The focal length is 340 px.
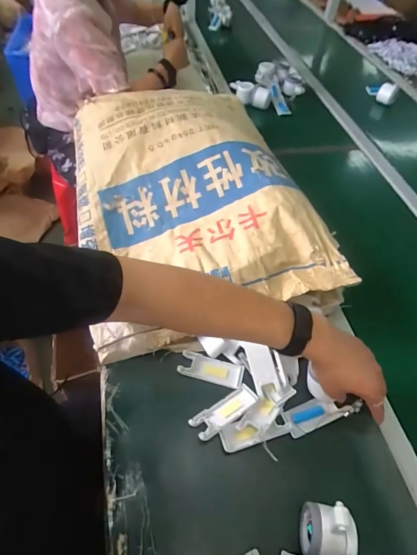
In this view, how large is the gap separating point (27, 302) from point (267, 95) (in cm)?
117.3

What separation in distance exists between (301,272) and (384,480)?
12.84 inches

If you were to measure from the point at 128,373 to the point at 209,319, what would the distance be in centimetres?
25.4

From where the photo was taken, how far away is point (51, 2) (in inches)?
37.75

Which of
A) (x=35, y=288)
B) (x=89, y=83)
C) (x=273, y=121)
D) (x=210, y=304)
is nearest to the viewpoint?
(x=35, y=288)

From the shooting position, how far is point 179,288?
373 mm

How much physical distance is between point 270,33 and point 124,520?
2434 mm

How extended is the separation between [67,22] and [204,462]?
3.820 ft

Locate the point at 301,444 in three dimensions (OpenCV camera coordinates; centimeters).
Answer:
(13.7, 24.7, 50.3)

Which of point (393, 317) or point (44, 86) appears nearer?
point (393, 317)

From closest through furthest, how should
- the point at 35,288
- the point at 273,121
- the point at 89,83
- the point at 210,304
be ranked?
the point at 35,288
the point at 210,304
the point at 89,83
the point at 273,121

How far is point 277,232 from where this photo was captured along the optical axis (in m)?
0.607

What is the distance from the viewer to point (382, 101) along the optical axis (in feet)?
4.226

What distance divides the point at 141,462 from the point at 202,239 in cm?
38.0

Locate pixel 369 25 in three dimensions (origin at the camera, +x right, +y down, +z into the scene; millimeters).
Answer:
(895, -1407, 1897)

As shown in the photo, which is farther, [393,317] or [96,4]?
[96,4]

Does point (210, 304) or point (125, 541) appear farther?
point (125, 541)

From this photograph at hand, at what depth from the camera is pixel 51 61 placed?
1.078 metres

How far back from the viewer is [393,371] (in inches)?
31.95

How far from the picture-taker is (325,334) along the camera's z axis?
0.402 m

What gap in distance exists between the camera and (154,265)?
387mm

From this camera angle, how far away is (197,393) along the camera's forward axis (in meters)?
0.551

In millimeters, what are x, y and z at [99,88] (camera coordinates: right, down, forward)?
(-342, -595, 1069)
